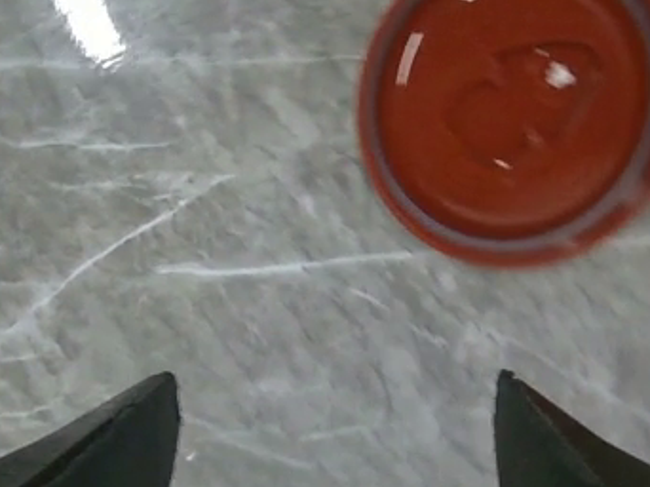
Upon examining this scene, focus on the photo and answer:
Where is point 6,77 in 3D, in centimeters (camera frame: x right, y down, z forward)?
(-11.5, -6.0, 28.0)

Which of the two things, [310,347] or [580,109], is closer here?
[580,109]

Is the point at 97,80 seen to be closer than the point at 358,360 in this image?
Yes

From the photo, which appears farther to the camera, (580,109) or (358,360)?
(358,360)

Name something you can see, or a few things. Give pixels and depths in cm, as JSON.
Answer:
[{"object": "red lid", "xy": [519, 92], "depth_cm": 27.1}]

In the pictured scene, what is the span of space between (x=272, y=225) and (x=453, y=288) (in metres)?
0.076

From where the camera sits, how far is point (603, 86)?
0.888 ft

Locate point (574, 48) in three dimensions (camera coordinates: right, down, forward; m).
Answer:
(0.089, -0.069, 0.267)

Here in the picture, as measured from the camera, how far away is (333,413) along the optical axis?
0.314m

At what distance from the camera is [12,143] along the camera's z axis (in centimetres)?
28.7

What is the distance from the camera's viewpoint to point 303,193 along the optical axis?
0.951 feet

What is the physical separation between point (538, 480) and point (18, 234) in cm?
24.5

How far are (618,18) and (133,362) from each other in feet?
0.745

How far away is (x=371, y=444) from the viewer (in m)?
0.318

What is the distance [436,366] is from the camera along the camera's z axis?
308 millimetres

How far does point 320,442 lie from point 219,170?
12.3cm

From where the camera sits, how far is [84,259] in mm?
298

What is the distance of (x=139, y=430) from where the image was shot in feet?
0.406
